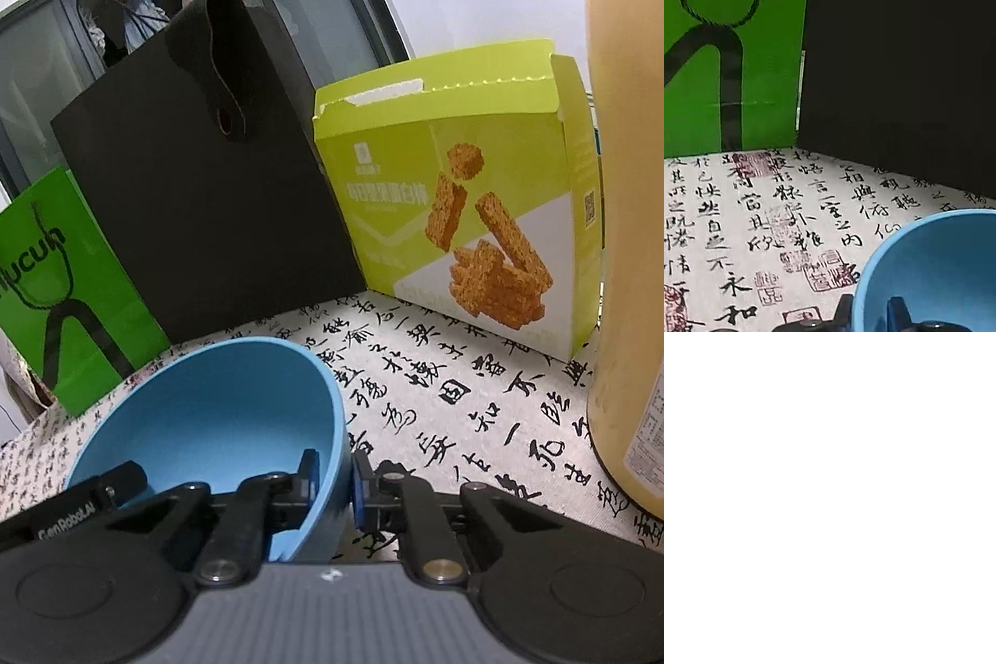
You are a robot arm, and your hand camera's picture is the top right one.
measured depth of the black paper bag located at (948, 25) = 0.337m
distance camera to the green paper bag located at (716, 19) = 0.356m
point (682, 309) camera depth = 0.237m
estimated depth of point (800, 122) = 0.432m
